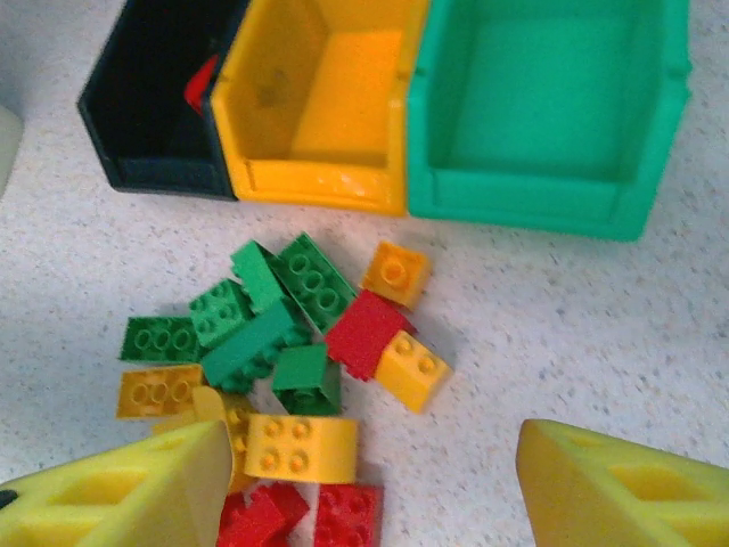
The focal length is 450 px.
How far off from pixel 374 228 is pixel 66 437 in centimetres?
27.0

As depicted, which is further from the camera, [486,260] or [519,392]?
[486,260]

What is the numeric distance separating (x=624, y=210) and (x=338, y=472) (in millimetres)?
191

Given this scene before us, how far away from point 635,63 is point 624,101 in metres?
0.022

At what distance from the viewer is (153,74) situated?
0.355m

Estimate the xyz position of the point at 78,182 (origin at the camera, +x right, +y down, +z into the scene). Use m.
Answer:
(-0.266, -0.088, 0.408)

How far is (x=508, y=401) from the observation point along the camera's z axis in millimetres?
240

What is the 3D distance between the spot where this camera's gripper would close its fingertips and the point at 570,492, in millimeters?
38

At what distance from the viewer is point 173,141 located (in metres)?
0.380

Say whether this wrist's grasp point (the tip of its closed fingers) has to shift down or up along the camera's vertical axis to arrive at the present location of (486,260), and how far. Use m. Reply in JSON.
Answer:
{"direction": "up", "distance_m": 0.045}

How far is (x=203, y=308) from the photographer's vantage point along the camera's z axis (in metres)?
0.271

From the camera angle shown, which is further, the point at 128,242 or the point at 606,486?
the point at 128,242

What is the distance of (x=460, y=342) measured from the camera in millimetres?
258

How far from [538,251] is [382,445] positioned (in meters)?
0.144

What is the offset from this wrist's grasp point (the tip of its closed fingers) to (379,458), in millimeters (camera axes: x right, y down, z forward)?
(6, 67, 158)

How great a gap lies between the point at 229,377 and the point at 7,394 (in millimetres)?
226

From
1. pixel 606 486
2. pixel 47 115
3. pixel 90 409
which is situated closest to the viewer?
pixel 606 486

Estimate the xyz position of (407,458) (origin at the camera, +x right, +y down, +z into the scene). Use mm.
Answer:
(23, 100, 246)

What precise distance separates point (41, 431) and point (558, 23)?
472mm

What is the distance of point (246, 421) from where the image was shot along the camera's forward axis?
26.5cm

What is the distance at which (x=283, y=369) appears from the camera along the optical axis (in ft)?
0.840

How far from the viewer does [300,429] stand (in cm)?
23.0

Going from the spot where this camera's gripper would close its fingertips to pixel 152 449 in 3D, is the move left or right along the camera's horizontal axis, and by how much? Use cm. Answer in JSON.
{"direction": "left", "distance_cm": 3.9}

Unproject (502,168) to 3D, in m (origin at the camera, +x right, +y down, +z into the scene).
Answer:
(0.086, -0.069, 0.279)

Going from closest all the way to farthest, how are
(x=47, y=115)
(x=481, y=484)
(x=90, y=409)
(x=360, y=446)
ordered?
1. (x=481, y=484)
2. (x=360, y=446)
3. (x=90, y=409)
4. (x=47, y=115)

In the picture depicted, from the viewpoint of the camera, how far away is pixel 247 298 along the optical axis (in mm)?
280
